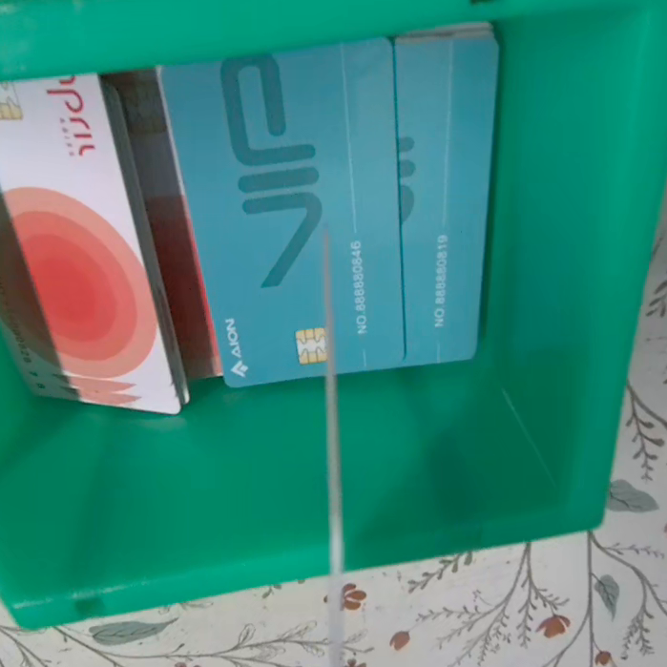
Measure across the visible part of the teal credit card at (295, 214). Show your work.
Actual span: about 5.3 cm
Endpoints: (192, 228), (396, 201)
Span in the image = sqrt((396 - 192)^2 + (228 - 201)^2) = 206 px
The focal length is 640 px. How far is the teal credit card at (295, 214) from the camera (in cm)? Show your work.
Depth = focal length * actual span / span in the image = 640 * 5.3 / 206 = 16.5 cm
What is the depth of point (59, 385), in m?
0.195
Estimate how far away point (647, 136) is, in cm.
11.0
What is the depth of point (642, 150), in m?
0.111
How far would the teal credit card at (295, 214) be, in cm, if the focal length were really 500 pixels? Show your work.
Depth = focal length * actual span / span in the image = 500 * 5.3 / 206 = 12.9 cm
